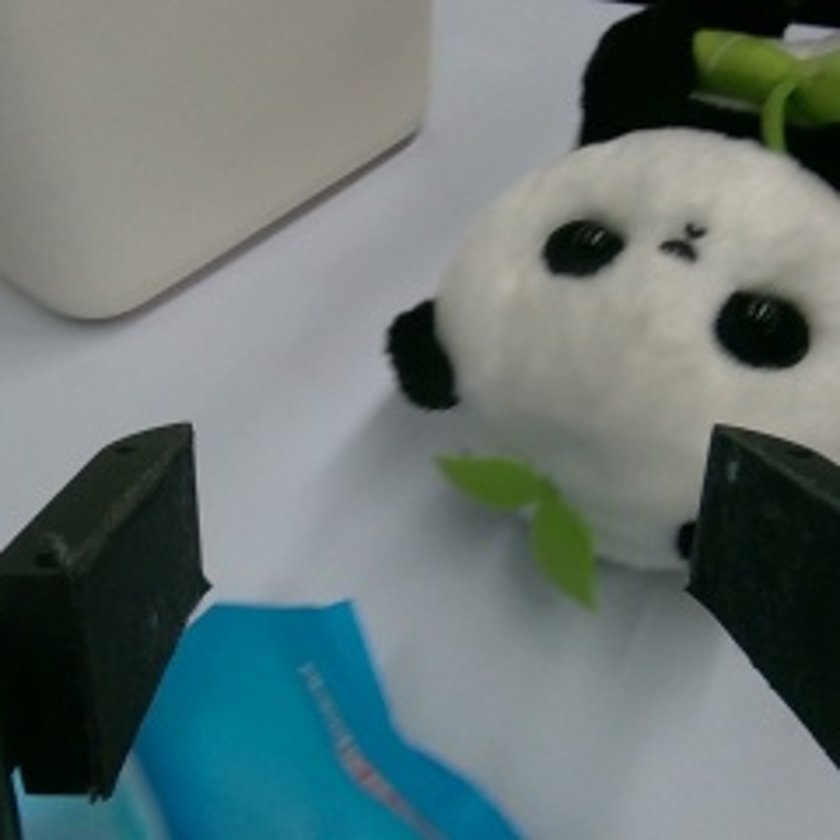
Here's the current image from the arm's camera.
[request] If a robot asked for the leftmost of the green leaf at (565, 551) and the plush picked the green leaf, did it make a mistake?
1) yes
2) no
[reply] 2
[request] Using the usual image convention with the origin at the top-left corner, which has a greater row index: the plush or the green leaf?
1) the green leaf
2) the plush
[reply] 1
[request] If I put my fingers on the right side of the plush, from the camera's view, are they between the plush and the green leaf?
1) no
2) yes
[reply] 1
